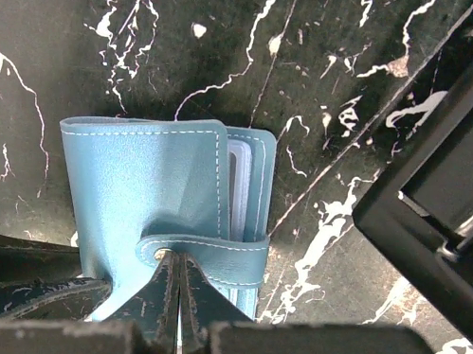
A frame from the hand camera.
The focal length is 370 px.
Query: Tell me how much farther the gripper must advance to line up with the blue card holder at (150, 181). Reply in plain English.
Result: Only counting the approach direction, the blue card holder at (150, 181) is forward of the fingertip plane by 0.8 in.
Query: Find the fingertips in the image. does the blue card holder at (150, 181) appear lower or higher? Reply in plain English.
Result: The blue card holder at (150, 181) is higher in the image.
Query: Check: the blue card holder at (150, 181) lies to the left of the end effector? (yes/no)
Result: Yes.
